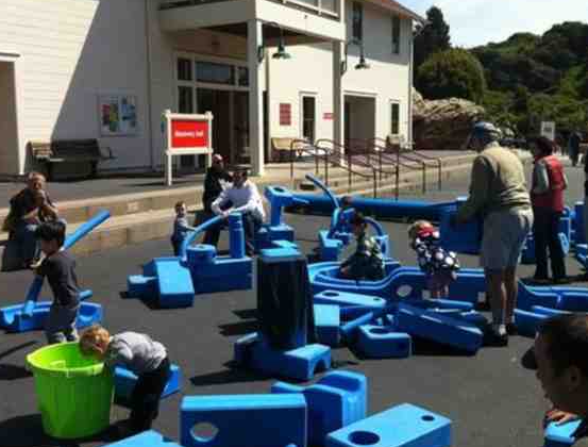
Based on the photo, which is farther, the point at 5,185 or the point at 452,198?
the point at 452,198

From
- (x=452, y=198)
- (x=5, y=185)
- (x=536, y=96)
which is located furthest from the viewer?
(x=536, y=96)

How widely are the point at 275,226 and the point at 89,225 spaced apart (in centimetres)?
451

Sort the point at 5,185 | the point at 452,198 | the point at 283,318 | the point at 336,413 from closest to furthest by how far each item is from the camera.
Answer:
the point at 336,413 < the point at 283,318 < the point at 5,185 < the point at 452,198

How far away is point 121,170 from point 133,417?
13.8m

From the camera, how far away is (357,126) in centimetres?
2966

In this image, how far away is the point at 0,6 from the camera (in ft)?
47.2

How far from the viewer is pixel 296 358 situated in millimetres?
5043

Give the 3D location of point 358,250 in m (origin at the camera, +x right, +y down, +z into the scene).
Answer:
(0.74, 0.31, 7.66)

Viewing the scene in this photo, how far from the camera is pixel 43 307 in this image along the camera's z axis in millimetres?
6621

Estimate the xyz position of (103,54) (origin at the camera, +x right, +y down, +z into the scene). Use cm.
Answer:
(-482, -427, 1665)

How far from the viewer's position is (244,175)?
10.0 meters

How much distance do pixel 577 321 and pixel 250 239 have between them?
8.34 m

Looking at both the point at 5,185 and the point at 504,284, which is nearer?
the point at 504,284

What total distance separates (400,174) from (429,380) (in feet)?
53.7

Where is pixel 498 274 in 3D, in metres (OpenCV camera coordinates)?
(1.76, 0.44, 5.81)

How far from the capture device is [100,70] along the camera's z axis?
16.6 meters

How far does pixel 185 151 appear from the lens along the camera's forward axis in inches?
578

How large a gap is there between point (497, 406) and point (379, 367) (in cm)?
104

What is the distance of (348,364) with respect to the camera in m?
5.52

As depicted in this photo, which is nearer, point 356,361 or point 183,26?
point 356,361

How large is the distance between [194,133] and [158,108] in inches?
148

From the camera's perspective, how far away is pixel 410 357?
5728mm
